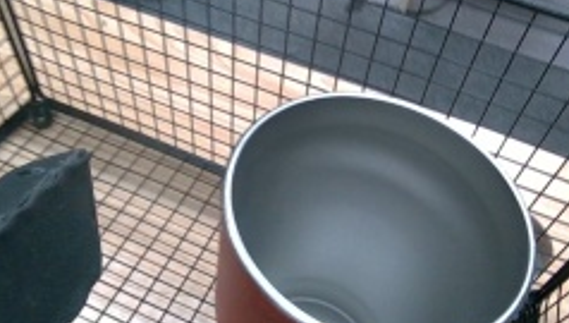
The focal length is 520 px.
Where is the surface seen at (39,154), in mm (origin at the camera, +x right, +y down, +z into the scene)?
(-146, -5, 316)

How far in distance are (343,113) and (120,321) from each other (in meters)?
0.160

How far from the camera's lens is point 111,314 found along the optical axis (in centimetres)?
26.0

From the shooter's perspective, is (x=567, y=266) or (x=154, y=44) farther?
(x=154, y=44)

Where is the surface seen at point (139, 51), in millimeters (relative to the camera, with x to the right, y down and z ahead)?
(-105, -80, 379)

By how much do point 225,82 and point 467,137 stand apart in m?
0.235

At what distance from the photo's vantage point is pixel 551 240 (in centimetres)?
30.8

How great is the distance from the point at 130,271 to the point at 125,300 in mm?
15

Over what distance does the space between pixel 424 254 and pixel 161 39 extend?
0.918 ft

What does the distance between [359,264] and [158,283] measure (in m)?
0.117

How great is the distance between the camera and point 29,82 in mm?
325

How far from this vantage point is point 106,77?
0.358 meters

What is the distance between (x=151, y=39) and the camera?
0.390m

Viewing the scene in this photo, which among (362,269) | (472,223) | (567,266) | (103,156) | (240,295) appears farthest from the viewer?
(103,156)

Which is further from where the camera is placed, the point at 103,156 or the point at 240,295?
the point at 103,156

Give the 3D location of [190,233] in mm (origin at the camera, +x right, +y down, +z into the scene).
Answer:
(-52, 39, 291)

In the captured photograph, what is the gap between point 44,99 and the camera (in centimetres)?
33.5

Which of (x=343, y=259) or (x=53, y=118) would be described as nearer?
(x=343, y=259)

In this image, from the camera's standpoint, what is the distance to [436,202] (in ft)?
0.583

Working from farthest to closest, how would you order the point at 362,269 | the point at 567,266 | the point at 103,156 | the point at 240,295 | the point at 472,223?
the point at 103,156, the point at 567,266, the point at 362,269, the point at 472,223, the point at 240,295

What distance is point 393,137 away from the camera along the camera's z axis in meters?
0.175

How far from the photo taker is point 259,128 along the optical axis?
0.150m
